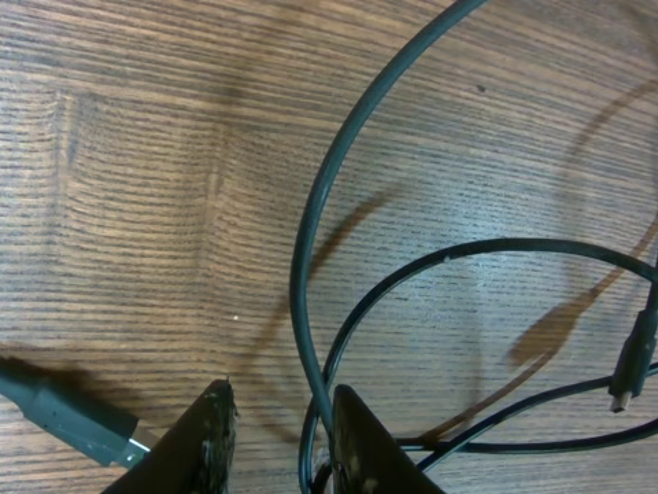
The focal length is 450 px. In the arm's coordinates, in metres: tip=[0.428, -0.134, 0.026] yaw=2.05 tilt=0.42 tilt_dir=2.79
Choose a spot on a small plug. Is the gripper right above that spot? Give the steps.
Small plug: at (635, 358)
Where the gripper would land: (244, 341)
Offset right in the picture ≈ 0.149 m
Offset up in the picture ≈ -0.020 m
Picture right, in the arm's axes = (cos(yaw), sin(yaw)) = (cos(2.05), sin(2.05)) = (-0.461, 0.887)
Picture up, in the arm's axes = (-sin(yaw), cos(yaw)) = (-0.887, -0.461)
Move = offset right × picture right + offset up × picture up = 0.149 × (-0.461, 0.887) + (-0.020) × (-0.887, -0.461) = (-0.051, 0.141) m
Goal = tip + move = (0.428, -0.134) + (-0.051, 0.141) = (0.377, 0.007) m
Length of the move = √((-0.051)² + 0.141²) = 0.150 m
Lined up (within 0.02 m)? 0.150 ≥ 0.02, so no
